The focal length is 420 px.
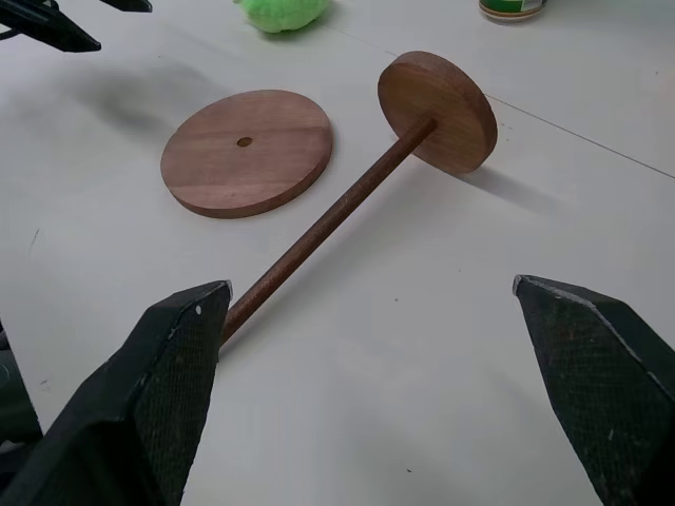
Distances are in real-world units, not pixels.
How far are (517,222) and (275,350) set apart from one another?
0.581ft

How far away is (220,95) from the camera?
1.316ft

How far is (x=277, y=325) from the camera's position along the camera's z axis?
0.25m

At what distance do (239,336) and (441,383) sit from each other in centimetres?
11.9

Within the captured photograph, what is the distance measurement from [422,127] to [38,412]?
0.957ft

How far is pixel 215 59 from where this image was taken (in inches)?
17.40

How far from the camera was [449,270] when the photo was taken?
258 millimetres

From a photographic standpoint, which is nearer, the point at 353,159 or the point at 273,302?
the point at 273,302

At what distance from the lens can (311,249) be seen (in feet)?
0.81

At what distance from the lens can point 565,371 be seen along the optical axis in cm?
8.1

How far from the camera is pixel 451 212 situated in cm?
28.4

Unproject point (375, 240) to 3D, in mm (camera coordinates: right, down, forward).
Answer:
(29, -9, 277)

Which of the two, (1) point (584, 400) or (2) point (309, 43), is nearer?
(1) point (584, 400)

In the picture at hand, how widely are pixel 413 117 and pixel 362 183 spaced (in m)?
0.07

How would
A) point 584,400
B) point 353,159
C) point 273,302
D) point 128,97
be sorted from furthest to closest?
point 128,97 → point 353,159 → point 273,302 → point 584,400

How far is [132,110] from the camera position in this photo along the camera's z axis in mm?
409

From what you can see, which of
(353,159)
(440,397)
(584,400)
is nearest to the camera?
(584,400)

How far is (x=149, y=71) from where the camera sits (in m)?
0.45

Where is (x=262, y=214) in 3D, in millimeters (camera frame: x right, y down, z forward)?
(-52, -29, 307)

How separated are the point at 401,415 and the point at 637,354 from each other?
15.8 centimetres

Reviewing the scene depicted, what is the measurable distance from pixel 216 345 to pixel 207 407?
14mm

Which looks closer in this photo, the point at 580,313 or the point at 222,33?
the point at 580,313

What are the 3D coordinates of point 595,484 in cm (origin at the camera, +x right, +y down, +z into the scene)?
(4.6, 4.1, 7.2)
